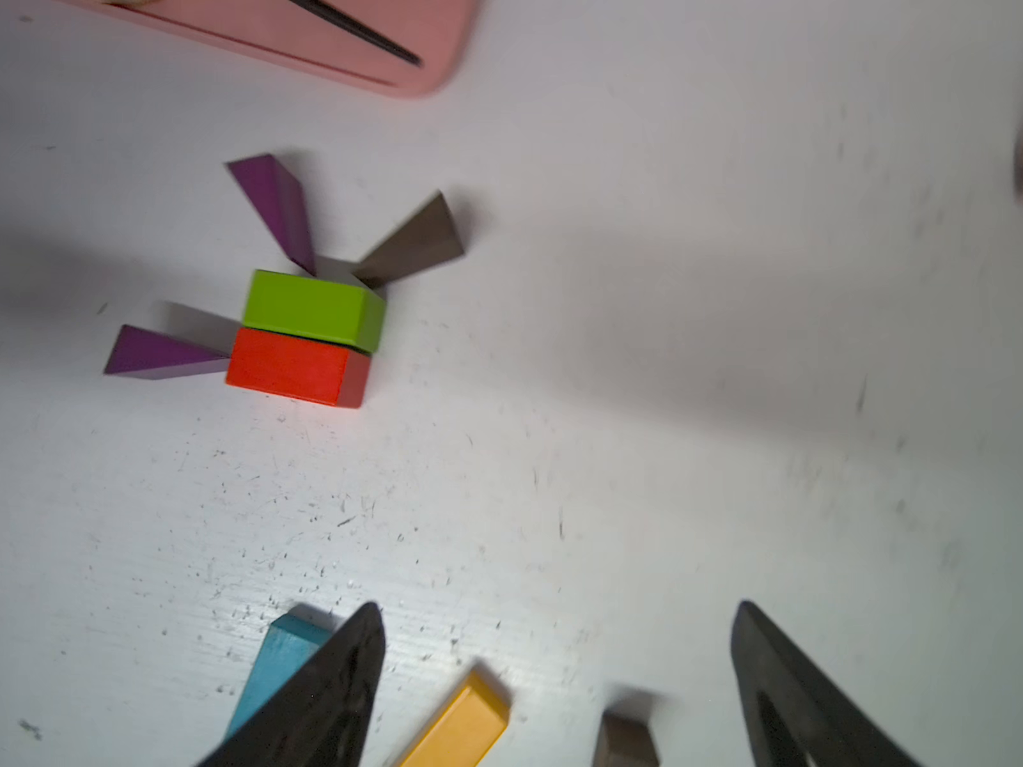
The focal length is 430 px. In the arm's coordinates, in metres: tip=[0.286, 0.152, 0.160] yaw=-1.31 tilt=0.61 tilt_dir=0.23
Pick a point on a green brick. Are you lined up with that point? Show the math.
Green brick: at (304, 307)
Where the gripper would land, going straight down: (555, 516)
Gap right in the picture ≈ -0.133 m
Gap up in the picture ≈ 0.103 m
Picture right, in the arm's axes = (cos(yaw), sin(yaw)) = (cos(-1.31), sin(-1.31)) = (0.258, -0.966)
Picture up, in the arm's axes = (-sin(yaw), cos(yaw)) = (0.966, 0.258)
Move = gap right × picture right + gap up × picture up = -0.133 × (0.258, -0.966) + 0.103 × (0.966, 0.258) = (0.065, 0.155) m
Goal = tip + move = (0.286, 0.152) + (0.065, 0.155) = (0.351, 0.307) m
Distance to move = √(0.065² + 0.155²) = 0.168 m
Lined up (within 0.02 m)? 0.168 ≥ 0.02, so no
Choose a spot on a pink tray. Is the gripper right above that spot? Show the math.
Pink tray: at (270, 30)
Where the gripper would land, going straight down: (555, 516)
Gap right in the picture ≈ -0.184 m
Gap up in the picture ≈ 0.278 m
Picture right, in the arm's axes = (cos(yaw), sin(yaw)) = (cos(-1.31), sin(-1.31)) = (0.258, -0.966)
Picture up, in the arm's axes = (-sin(yaw), cos(yaw)) = (0.966, 0.258)
Move = gap right × picture right + gap up × picture up = -0.184 × (0.258, -0.966) + 0.278 × (0.966, 0.258) = (0.221, 0.249) m
Goal = tip + move = (0.286, 0.152) + (0.221, 0.249) = (0.507, 0.401) m
Distance to move = √(0.221² + 0.249²) = 0.333 m
Lined up (within 0.02 m)? 0.333 ≥ 0.02, so no
